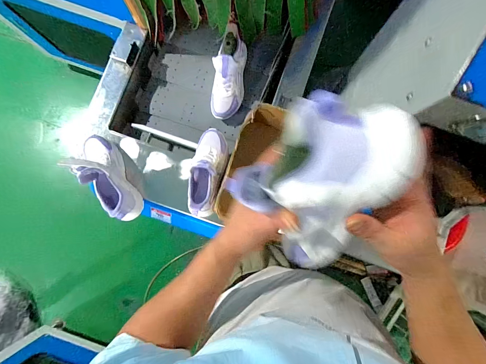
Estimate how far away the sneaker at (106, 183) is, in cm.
67.4
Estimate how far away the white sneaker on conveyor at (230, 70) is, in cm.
76.9
